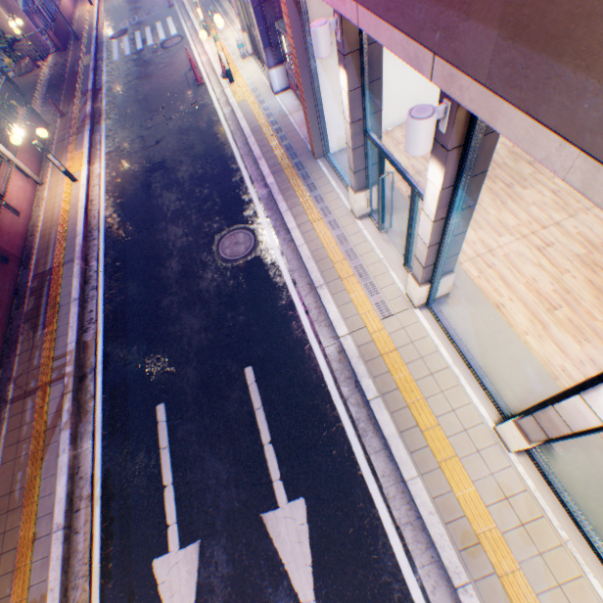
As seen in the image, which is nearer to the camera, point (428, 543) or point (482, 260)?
point (428, 543)

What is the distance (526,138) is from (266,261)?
6.48 metres

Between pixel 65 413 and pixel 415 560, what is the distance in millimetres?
7610

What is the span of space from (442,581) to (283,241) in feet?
24.3

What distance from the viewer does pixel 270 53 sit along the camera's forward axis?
35.6 feet

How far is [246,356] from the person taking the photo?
280 inches

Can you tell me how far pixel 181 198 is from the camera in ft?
34.2

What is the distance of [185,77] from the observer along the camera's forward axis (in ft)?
49.1

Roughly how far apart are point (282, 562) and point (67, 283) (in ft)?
30.1

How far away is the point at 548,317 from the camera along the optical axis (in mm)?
5939

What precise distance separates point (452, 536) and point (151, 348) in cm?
709

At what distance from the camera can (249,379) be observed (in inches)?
269

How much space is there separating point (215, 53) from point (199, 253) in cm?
1234

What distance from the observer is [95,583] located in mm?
5587

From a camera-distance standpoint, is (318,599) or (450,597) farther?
(318,599)

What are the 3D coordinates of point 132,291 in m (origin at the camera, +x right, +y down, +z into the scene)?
(-4.78, -0.29, 8.84)

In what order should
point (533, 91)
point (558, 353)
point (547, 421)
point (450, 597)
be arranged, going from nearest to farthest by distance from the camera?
point (533, 91), point (547, 421), point (450, 597), point (558, 353)

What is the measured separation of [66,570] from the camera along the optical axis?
18.6ft

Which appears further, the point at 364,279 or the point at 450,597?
the point at 364,279

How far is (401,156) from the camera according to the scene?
8887 millimetres

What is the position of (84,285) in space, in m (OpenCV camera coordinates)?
(-6.46, -0.48, 9.30)

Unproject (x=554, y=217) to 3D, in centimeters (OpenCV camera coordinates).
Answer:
(559, -185, 692)

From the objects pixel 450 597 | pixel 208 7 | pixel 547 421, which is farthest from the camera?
pixel 208 7
